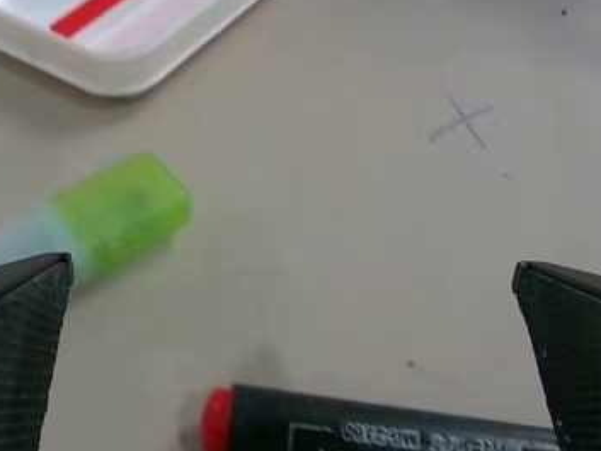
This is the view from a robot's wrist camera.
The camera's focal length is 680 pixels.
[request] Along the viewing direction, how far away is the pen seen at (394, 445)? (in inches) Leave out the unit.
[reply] 6.4
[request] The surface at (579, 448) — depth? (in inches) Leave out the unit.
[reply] 3.4
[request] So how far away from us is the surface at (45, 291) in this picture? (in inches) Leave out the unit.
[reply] 3.5
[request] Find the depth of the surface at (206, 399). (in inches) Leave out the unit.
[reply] 7.0
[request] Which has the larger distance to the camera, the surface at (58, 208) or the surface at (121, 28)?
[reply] surface at (121, 28)
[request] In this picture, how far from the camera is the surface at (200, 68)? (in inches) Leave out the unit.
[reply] 10.0
